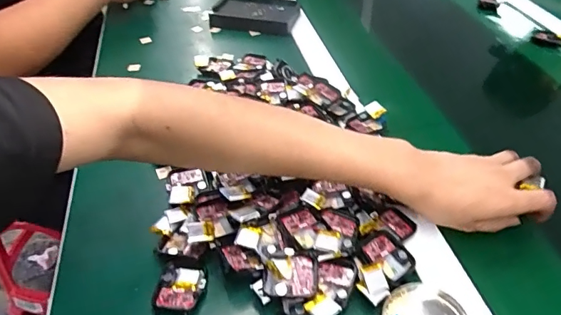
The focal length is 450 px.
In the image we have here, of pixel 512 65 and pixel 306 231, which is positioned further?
pixel 512 65

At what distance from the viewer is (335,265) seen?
37.1cm

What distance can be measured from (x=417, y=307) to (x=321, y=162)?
0.452 ft

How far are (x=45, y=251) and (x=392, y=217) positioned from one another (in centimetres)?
107.7

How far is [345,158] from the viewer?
0.357 meters

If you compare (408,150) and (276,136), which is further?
(408,150)

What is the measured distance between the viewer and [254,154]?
0.350 metres

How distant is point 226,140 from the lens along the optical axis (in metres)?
0.341

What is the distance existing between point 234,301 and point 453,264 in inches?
7.58

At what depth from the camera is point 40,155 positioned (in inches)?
10.59

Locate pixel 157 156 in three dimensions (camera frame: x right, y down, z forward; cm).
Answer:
(-9.3, -0.1, 34.7)

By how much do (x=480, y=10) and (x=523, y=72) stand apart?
1.644 ft

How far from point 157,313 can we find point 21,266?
3.451 feet

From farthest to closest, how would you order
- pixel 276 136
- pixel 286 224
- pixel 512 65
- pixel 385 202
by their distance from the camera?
pixel 512 65 → pixel 385 202 → pixel 286 224 → pixel 276 136

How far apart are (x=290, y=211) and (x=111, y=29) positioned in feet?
1.642

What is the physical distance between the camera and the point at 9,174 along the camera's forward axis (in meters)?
0.253

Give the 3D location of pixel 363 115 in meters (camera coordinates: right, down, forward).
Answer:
(0.102, -0.052, 0.537)

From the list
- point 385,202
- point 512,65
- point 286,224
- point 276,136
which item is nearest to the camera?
point 276,136

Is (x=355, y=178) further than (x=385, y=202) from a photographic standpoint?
No

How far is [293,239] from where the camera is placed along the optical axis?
0.374 meters

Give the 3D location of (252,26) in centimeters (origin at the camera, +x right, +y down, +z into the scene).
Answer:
(-4.4, -21.1, 70.9)

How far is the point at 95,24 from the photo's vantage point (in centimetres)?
71.3

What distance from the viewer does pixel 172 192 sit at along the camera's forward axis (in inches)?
17.02
